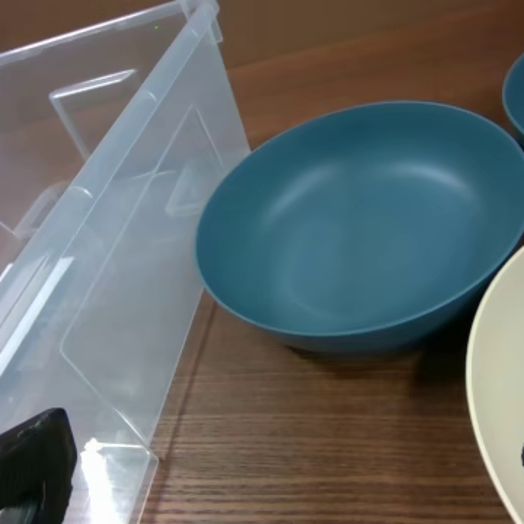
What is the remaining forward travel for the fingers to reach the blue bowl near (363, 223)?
24.3cm from the fingertips.

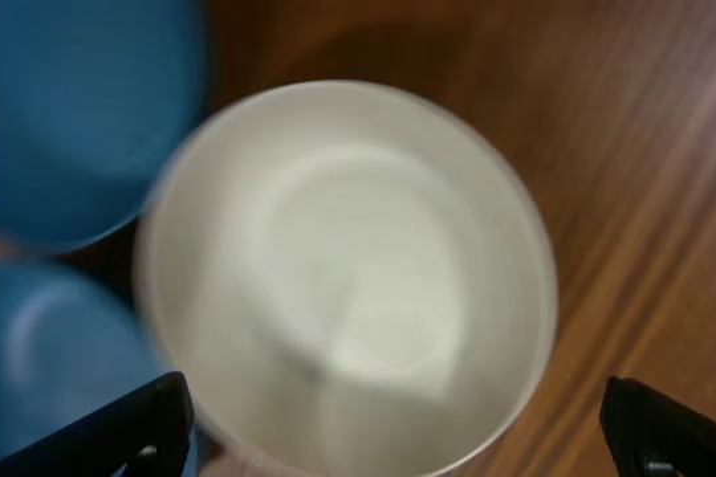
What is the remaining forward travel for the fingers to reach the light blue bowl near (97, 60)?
19.8cm from the fingertips.

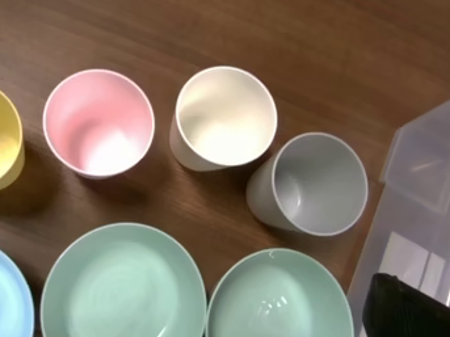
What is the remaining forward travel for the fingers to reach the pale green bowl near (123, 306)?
18.3cm from the fingertips.

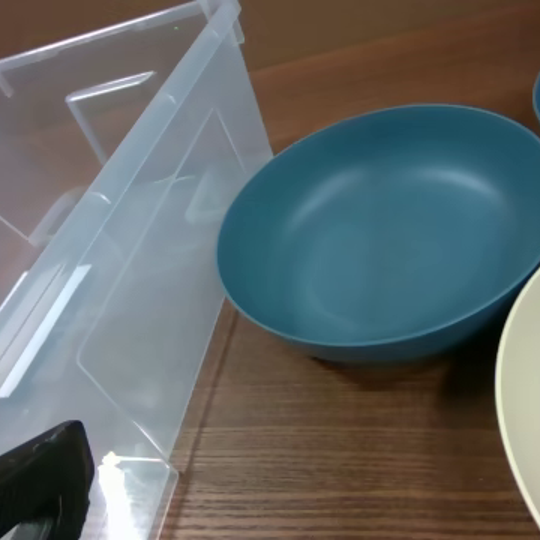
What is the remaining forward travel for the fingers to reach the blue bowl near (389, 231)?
24.2cm from the fingertips.

